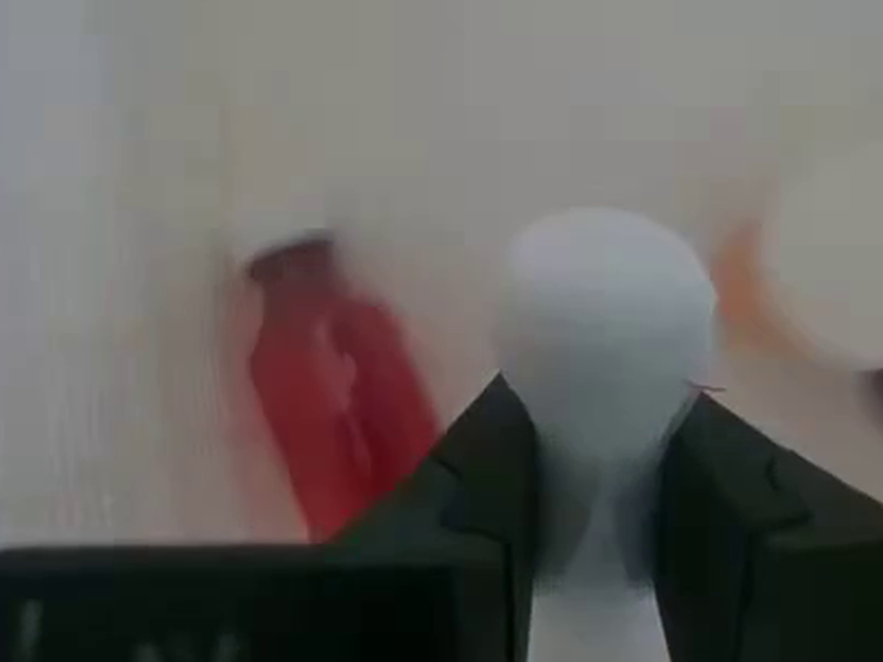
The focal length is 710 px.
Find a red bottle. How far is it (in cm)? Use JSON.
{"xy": [340, 391], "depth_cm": 19.6}
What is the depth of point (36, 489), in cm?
22.3
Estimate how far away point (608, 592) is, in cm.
9.6
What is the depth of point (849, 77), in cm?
21.2
